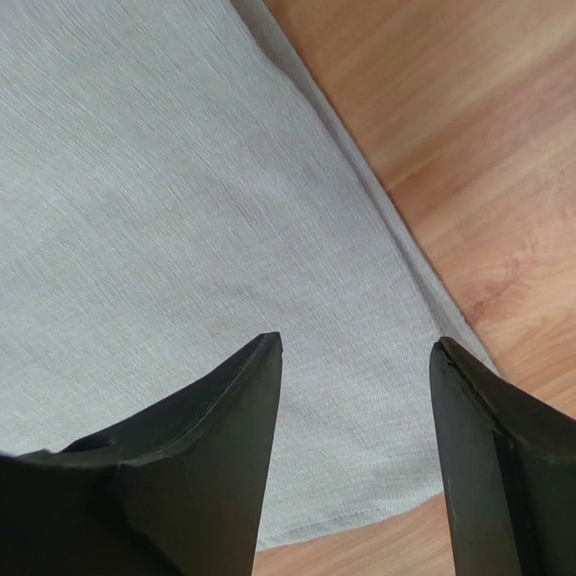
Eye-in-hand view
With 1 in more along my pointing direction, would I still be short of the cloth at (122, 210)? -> Yes
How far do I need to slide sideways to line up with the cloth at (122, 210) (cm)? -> 9 cm left
